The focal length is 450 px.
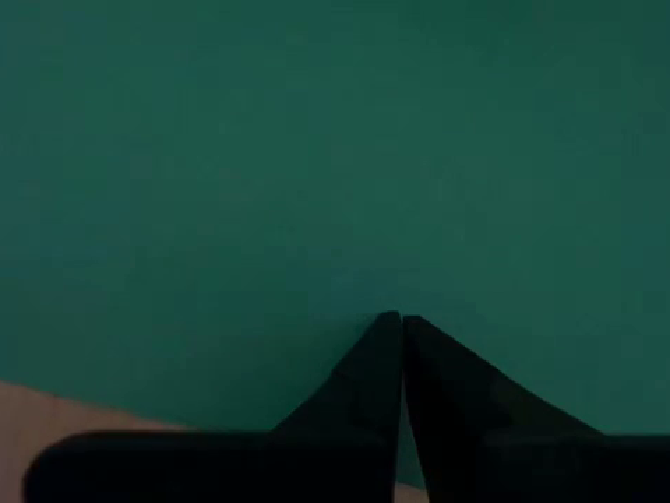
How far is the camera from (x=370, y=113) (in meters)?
0.11

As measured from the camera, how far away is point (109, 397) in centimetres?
9.4

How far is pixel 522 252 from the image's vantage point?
112 mm

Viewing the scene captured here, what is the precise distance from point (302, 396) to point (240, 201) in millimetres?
46

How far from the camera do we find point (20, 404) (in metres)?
0.09

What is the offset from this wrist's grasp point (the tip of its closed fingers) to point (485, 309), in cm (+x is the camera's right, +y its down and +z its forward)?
(2.1, -0.6, 0.0)

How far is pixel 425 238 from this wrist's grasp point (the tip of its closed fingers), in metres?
0.02

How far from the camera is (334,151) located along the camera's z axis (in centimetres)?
10.9

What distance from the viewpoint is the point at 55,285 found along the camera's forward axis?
96 millimetres

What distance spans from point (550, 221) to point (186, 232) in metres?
0.09

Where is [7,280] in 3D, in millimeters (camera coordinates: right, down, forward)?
(-67, 6, 95)

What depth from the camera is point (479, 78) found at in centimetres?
11.8

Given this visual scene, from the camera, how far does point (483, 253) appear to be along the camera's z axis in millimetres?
111

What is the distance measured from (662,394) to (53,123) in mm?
161

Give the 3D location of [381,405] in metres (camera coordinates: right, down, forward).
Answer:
(0.006, 0.021, 0.061)

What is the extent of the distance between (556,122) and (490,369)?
79mm

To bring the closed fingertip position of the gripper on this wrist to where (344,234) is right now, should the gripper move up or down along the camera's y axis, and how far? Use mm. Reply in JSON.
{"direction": "up", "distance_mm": 24}

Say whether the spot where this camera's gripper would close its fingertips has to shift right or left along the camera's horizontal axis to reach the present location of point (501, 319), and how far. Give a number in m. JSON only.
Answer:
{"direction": "right", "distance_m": 0.026}

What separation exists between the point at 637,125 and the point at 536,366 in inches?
2.93

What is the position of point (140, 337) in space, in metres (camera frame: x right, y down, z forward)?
(-0.041, 0.018, 0.097)

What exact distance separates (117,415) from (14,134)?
0.06 meters

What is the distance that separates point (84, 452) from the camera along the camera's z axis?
3.4 centimetres

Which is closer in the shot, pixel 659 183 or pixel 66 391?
pixel 66 391
